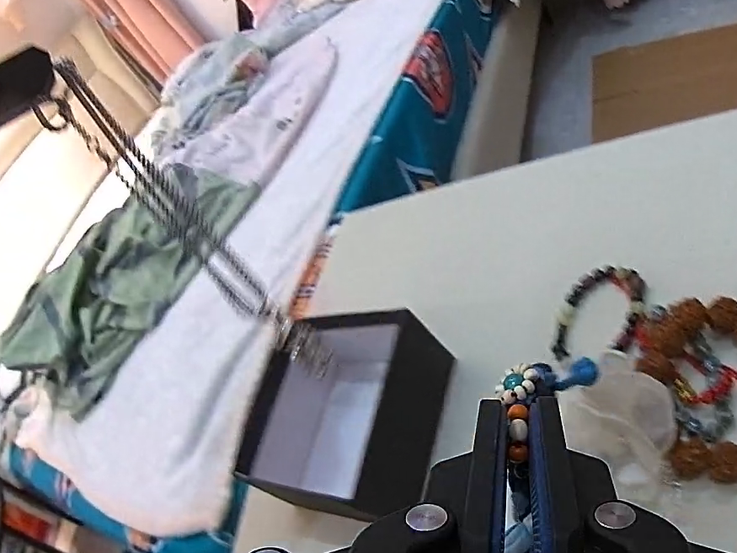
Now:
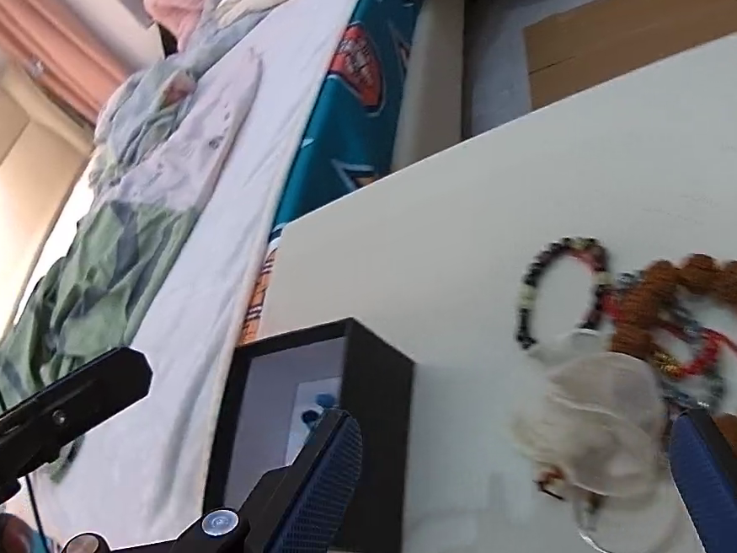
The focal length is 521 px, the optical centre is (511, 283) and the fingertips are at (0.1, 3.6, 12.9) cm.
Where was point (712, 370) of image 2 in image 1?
[723, 402]
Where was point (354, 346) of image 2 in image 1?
[404, 335]
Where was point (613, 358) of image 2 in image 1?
[638, 377]
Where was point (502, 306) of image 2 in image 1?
[543, 319]
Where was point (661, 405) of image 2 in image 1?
[674, 425]
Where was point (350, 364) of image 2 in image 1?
[398, 352]
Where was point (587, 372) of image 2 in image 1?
[613, 386]
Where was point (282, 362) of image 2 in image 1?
[330, 341]
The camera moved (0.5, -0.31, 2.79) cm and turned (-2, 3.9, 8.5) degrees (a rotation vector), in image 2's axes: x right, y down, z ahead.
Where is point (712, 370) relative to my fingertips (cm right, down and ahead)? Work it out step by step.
Match in image 1: (723, 402)
Lens distortion: too large to triangulate
Depth by eye ≈ 21.8 cm
Right of the camera ≈ 8.9 cm
Down from the camera ≈ 3.9 cm
From the fingertips = (right, down, depth) − fingertips = (8.9, 3.9, 21.8) − (0.1, 3.6, 12.9) = (8.8, 0.3, 8.9) cm
If I closed now, would that point be between the fingertips? no
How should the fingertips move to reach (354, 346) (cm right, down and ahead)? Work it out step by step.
Match in image 1: (404, 335)
Lens distortion: too large to triangulate
Depth by eye ≈ 25.5 cm
Right of the camera ≈ -8.0 cm
Down from the camera ≈ 3.2 cm
From the fingertips = (right, down, depth) − fingertips = (-8.0, 3.2, 25.5) − (0.1, 3.6, 12.9) = (-8.1, -0.4, 12.6) cm
If I closed now, would that point be between the fingertips? no
